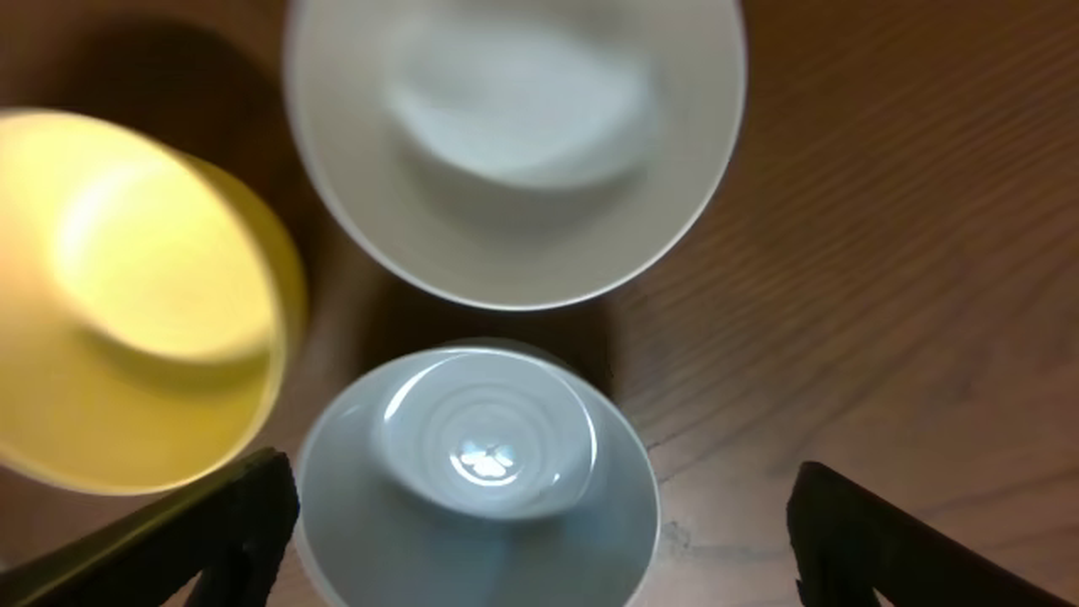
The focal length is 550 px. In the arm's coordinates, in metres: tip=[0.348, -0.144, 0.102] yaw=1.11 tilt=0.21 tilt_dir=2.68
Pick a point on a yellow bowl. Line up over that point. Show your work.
Yellow bowl: at (152, 277)
Going straight down, the gripper lands at: (536, 327)
Gap right in the image ≈ -0.144 m
Gap up in the image ≈ 0.018 m
Image right, in the arm's axes = (cos(yaw), sin(yaw)) = (cos(1.11), sin(1.11)) = (0.445, 0.896)
Image up, in the arm's axes = (-sin(yaw), cos(yaw)) = (-0.896, 0.445)
Move = gap right · image right + gap up · image up = -0.144 · (0.445, 0.896) + 0.018 · (-0.896, 0.445) = (-0.080, -0.121) m
Goal = tip + move = (0.348, -0.144) + (-0.080, -0.121) = (0.268, -0.265) m
Distance to move = √((-0.080)² + (-0.121)²) = 0.145 m
Lined up already (within 0.02 m)? 0.145 ≥ 0.02, so no
